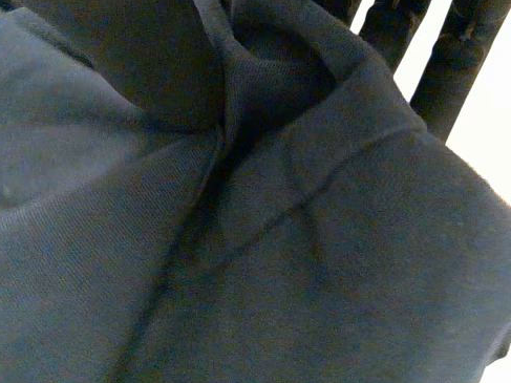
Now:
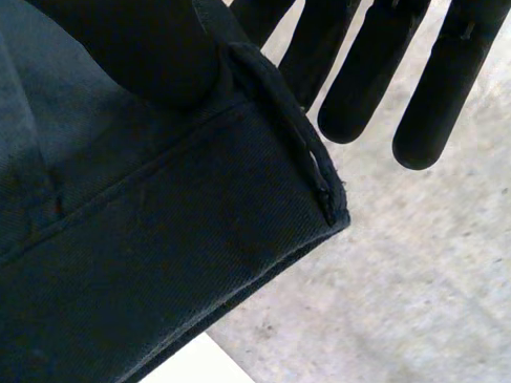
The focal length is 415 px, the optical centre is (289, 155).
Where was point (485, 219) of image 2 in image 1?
out of view
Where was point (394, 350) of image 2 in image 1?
out of view
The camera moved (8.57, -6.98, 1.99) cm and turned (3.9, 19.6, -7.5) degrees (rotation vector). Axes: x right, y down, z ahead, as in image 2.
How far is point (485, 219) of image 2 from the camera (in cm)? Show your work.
In image 1: out of view, so can't triangulate
Estimated depth ≈ 55.5 cm
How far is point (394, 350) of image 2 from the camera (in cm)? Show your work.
In image 1: out of view, so can't triangulate
Estimated depth ≈ 57.3 cm
